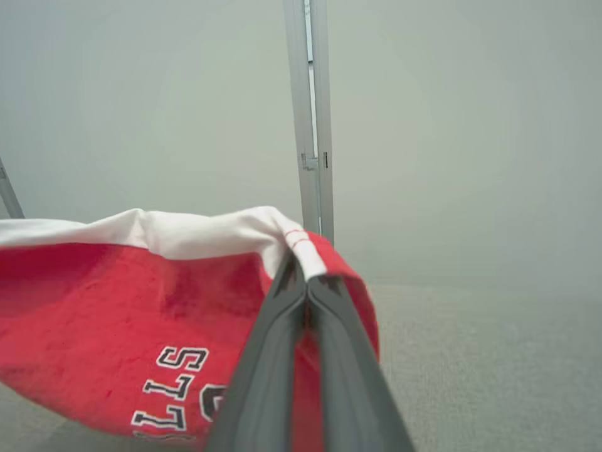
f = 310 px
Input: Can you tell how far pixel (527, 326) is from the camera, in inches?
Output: about 12.6 inches
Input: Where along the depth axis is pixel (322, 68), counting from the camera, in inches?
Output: about 24.1 inches
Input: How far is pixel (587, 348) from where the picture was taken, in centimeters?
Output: about 29.0 centimeters
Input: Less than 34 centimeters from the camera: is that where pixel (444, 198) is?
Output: no
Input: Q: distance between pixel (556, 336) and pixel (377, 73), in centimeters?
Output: about 50.4 centimeters
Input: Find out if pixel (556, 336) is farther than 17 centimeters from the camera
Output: yes
